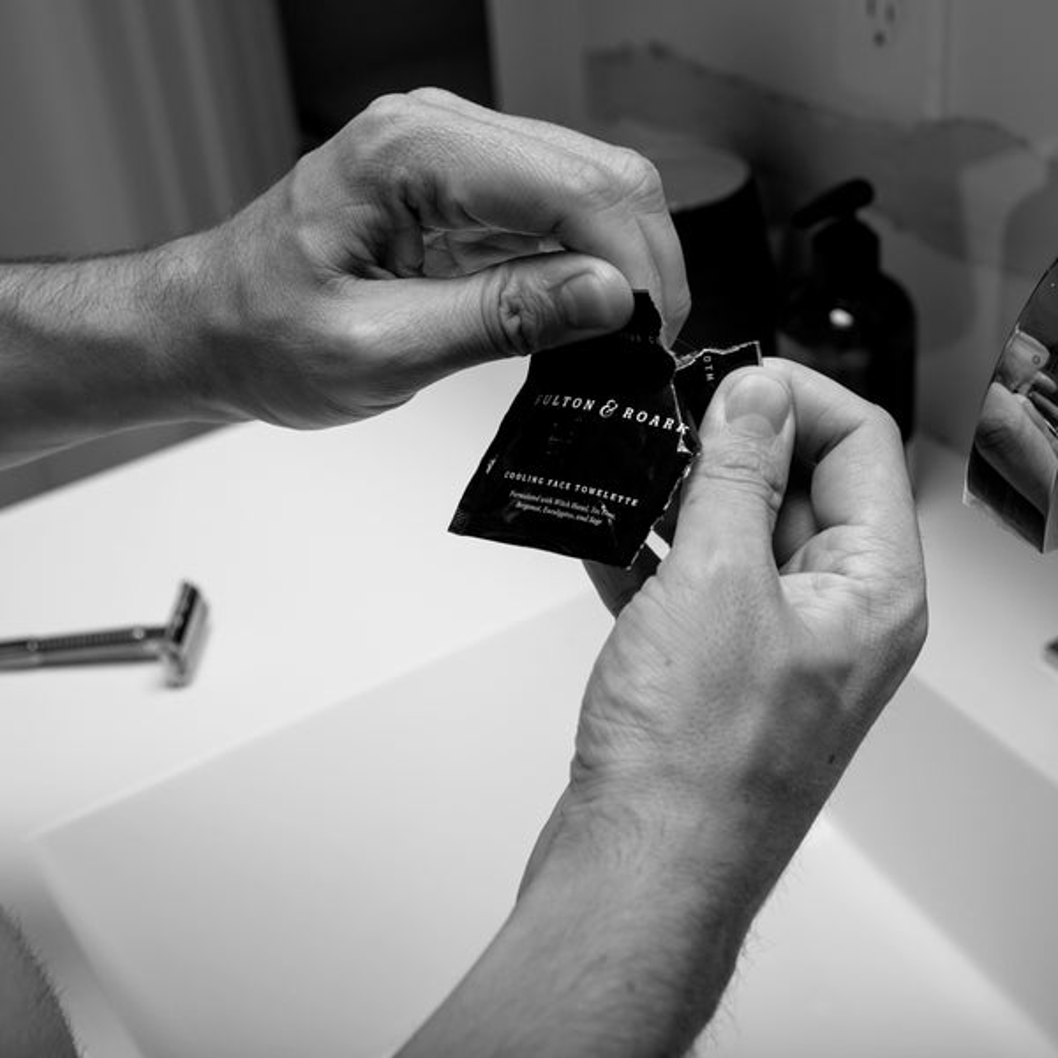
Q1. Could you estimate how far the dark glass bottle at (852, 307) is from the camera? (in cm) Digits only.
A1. 117.1

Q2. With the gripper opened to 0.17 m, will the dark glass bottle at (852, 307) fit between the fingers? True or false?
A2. True.

